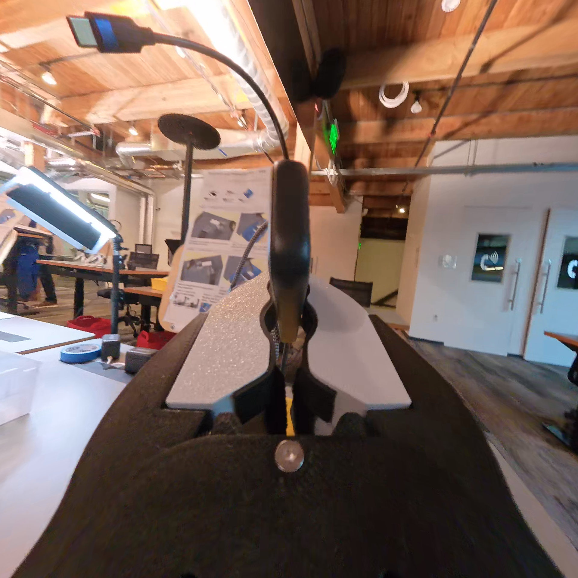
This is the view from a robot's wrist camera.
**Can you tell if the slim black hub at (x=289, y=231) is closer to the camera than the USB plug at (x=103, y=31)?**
yes

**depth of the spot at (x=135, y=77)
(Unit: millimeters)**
3296 mm

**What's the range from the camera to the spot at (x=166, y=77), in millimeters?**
3245 mm

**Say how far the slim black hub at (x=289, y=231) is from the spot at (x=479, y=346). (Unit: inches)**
203.2 in

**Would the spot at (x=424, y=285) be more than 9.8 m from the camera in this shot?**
no

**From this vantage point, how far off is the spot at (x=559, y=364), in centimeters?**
370.4 cm

